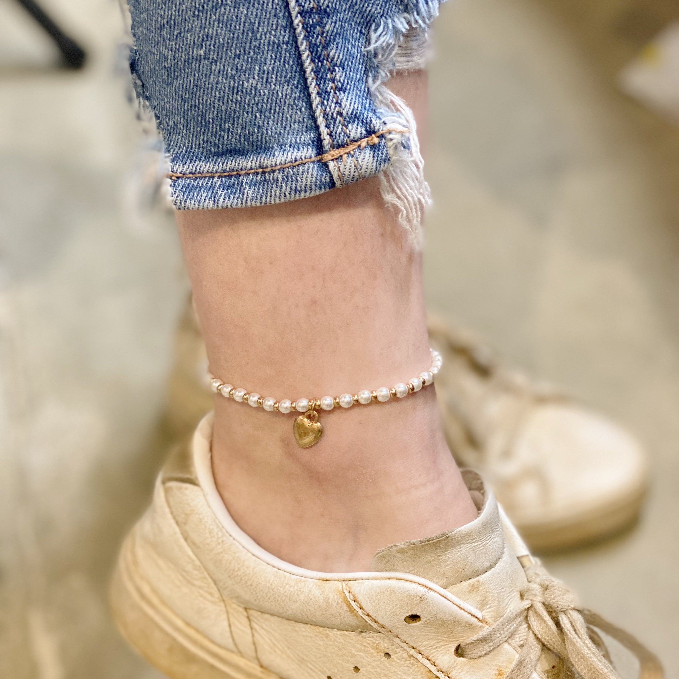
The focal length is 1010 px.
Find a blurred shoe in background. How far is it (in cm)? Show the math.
Location: (493, 438)
Opposite edges: (177, 347), (646, 483)
Span in the image = sqrt((646 - 177)^2 + (483 - 347)^2) = 488 px
Actual span ≈ 22.3 cm
Depth = focal length * actual span / span in the image = 1010 * 22.3 / 488 = 46.2 cm
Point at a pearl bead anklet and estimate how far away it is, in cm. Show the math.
Location: (309, 406)
Opposite edges: (214, 392), (432, 381)
Span in the image = sqrt((432 - 214)^2 + (392 - 381)^2) = 218 px
Actual span ≈ 6.3 cm
Depth = focal length * actual span / span in the image = 1010 * 6.3 / 218 = 29.2 cm
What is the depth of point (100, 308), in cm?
55.1
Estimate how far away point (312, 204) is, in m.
0.269
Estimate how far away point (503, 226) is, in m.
0.640
